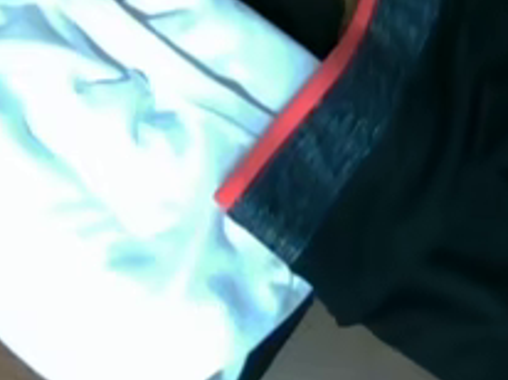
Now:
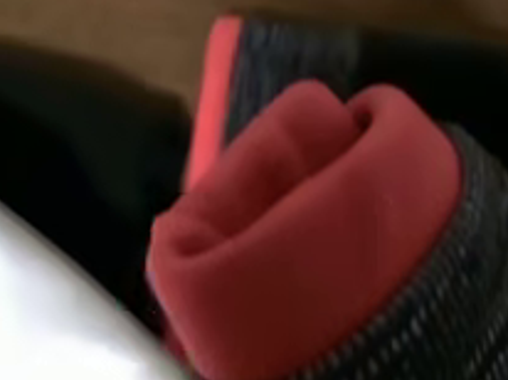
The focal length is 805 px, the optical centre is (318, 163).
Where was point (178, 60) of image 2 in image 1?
out of view
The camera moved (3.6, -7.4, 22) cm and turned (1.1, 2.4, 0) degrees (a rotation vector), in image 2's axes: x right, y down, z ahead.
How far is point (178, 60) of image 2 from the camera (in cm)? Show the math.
Same point in image 1: out of view, so can't triangulate
Depth by eye ≈ 25.7 cm
